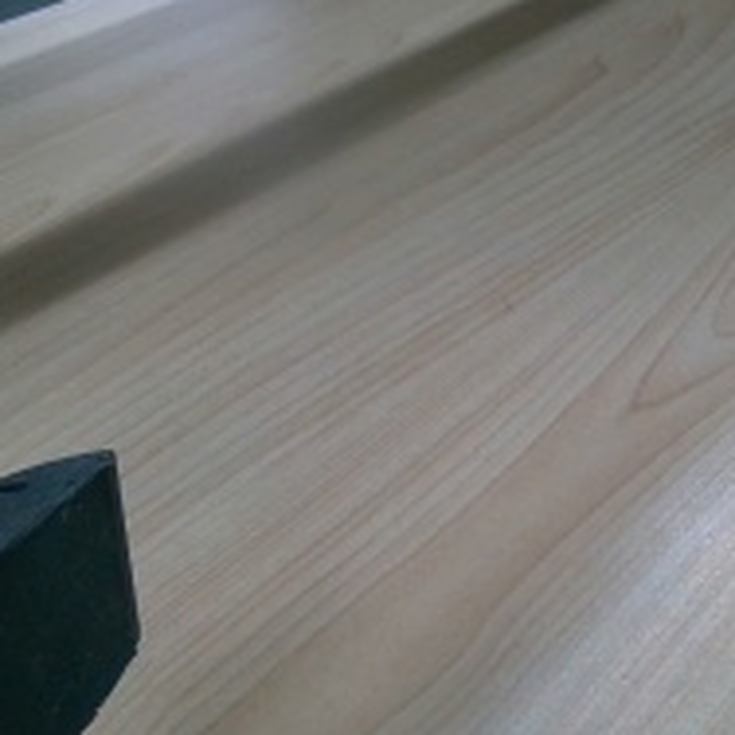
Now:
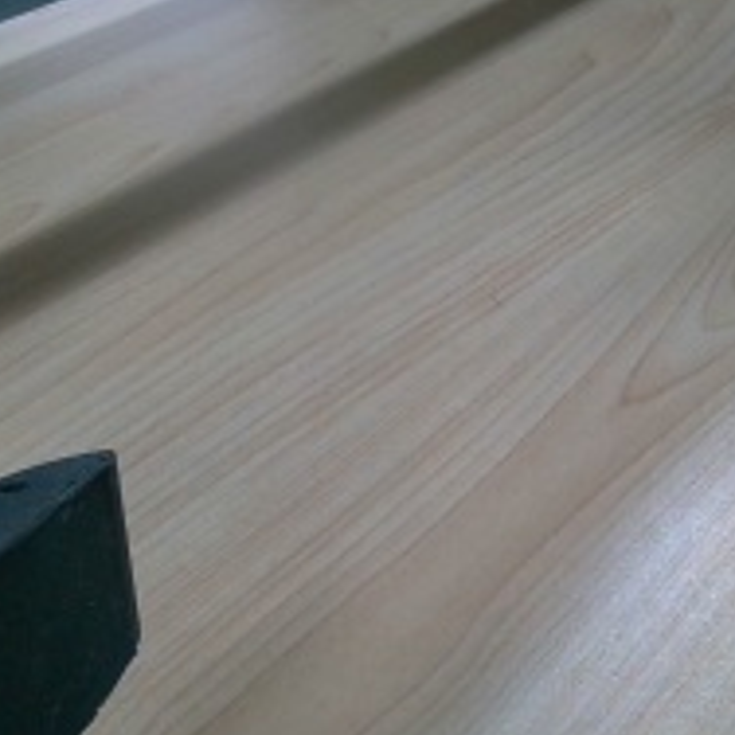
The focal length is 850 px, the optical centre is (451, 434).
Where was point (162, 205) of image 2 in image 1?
[174, 203]
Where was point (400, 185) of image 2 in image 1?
[412, 188]
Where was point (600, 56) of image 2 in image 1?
[612, 63]
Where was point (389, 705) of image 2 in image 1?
[398, 705]
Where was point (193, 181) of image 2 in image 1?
[205, 180]
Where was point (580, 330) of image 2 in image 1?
[591, 335]
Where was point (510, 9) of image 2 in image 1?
[522, 15]
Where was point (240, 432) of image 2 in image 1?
[251, 430]
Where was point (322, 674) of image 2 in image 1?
[332, 672]
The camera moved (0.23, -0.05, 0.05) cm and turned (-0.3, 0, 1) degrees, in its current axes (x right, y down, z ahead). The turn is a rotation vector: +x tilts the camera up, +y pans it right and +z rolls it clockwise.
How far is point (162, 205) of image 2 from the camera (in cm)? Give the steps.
Same point in image 1: (174, 203)
Lens distortion: small
Without the rotation = (174, 203) rotated by (0.3, 0, -1) degrees = (170, 203)
Parallax in x = 170 - 162 = 8 px, too small to triangulate
Depth by eye: about 27.0 cm
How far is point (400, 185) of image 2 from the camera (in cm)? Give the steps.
Same point in image 1: (412, 188)
Lens distortion: small
Without the rotation = (412, 188) rotated by (0.3, 0, -1) degrees = (408, 184)
Parallax in x = 408 - 400 = 8 px, too small to triangulate
Depth by eye: about 25.8 cm
